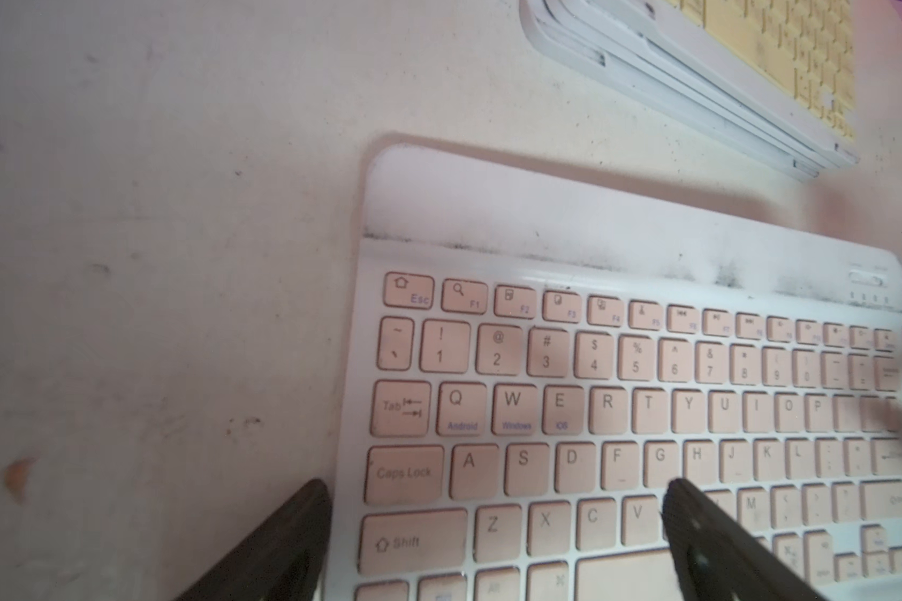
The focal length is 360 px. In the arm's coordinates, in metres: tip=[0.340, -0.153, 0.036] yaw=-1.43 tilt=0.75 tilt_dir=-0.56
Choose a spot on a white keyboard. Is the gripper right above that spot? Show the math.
White keyboard: at (549, 382)
Going straight down, the gripper lands at: (480, 489)
Offset right in the image ≈ 0.021 m
Offset up in the image ≈ 0.027 m
Image right, in the arm's axes = (cos(yaw), sin(yaw)) = (cos(-1.43), sin(-1.43)) = (0.140, -0.990)
Image up, in the arm's axes = (-sin(yaw), cos(yaw)) = (0.990, 0.140)
Move = offset right × image right + offset up × image up = 0.021 × (0.140, -0.990) + 0.027 × (0.990, 0.140) = (0.030, -0.017) m
Goal = tip + move = (0.340, -0.153) + (0.030, -0.017) = (0.370, -0.170) m
Length of the move = √(0.030² + (-0.017)²) = 0.034 m
Lined up (within 0.02 m)? 0.034 ≥ 0.02, so no
